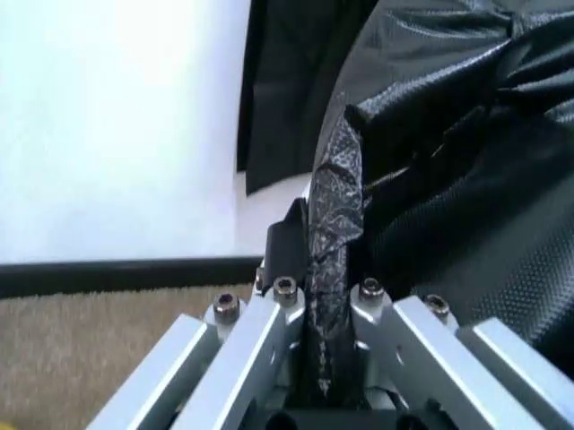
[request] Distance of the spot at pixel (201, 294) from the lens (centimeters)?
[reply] about 51.6 cm
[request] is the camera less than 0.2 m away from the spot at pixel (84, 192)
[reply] no
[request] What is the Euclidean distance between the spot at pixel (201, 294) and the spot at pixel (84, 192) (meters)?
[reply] about 0.222 m
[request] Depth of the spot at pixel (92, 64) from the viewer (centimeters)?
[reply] about 30.2 cm
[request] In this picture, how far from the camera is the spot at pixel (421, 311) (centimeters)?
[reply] about 7.9 cm
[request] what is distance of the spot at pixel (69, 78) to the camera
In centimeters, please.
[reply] about 30.2 cm
